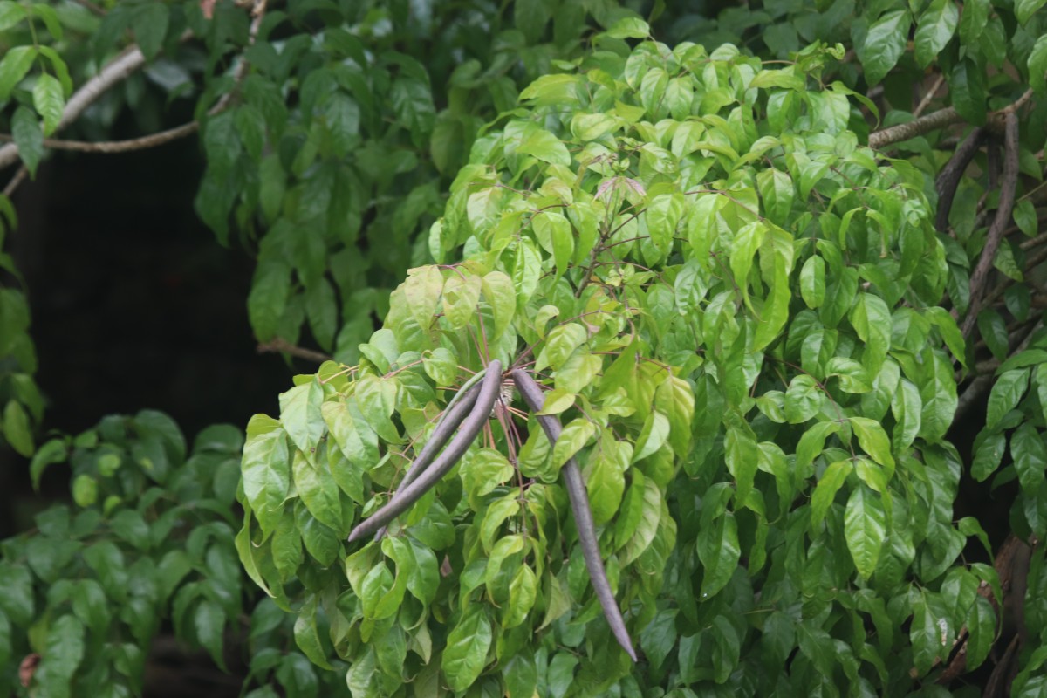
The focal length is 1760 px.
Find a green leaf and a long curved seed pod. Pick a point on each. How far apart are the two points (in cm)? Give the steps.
Green leaf: pixel (266, 476), depth ≈ 167.9 cm
Long curved seed pod: pixel (578, 513), depth ≈ 159.2 cm
Offset across the image ≈ 29.6 cm
Depth offset = 167.9 - 159.2 = 8.7 cm
Straight-line distance = √(offset across the image² + depth offset²) = √(29.6² + 8.7²) = 30.9 cm
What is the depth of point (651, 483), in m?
1.64
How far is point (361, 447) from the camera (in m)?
1.63
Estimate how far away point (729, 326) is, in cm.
184.4
